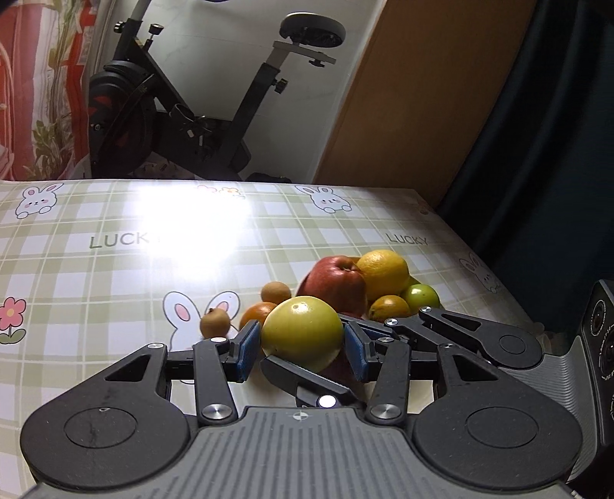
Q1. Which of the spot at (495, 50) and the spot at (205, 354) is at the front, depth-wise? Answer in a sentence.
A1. Of the spot at (205, 354) and the spot at (495, 50), the one nearer the lens is the spot at (205, 354).

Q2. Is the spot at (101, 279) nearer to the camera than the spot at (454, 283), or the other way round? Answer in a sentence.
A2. Between the spot at (101, 279) and the spot at (454, 283), the nearer to the camera turns out to be the spot at (101, 279).

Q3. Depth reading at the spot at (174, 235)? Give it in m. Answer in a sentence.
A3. The camera is separated from the spot at (174, 235) by 0.307 meters.

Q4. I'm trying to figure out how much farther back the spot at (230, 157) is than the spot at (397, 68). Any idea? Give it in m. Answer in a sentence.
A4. Relative to the camera, the spot at (230, 157) is deeper than the spot at (397, 68) by 0.501 meters.

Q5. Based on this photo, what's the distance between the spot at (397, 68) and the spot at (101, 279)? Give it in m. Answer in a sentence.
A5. In the real scene, the spot at (397, 68) and the spot at (101, 279) are separated by 0.614 meters, point to point.

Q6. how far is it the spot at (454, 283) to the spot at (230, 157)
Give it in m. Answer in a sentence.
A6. The estimated distance from the spot at (230, 157) to the spot at (454, 283) is 0.853 meters.

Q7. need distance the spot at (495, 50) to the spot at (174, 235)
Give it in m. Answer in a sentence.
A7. A straight line from the spot at (495, 50) to the spot at (174, 235) would be 0.710 meters long.

